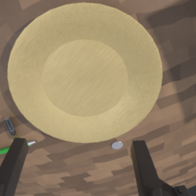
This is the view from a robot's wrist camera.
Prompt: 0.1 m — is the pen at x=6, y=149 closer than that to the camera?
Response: no

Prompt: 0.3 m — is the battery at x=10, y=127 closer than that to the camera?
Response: yes

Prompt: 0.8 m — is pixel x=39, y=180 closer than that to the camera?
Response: yes

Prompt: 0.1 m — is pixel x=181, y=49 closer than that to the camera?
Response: no

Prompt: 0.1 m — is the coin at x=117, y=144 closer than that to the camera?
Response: no

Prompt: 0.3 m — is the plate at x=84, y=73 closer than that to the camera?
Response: yes

